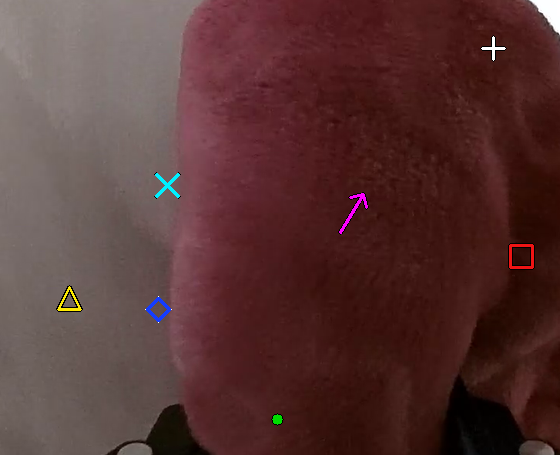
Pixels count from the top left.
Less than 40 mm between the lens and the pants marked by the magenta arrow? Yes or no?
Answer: no
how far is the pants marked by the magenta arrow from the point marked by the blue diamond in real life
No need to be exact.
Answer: approx. 132 mm
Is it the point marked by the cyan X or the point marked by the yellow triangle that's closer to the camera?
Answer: the point marked by the yellow triangle
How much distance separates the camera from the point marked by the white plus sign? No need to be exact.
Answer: approx. 92 mm
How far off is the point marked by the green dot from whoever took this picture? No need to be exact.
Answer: approx. 85 mm
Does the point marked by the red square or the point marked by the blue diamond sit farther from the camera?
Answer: the point marked by the blue diamond
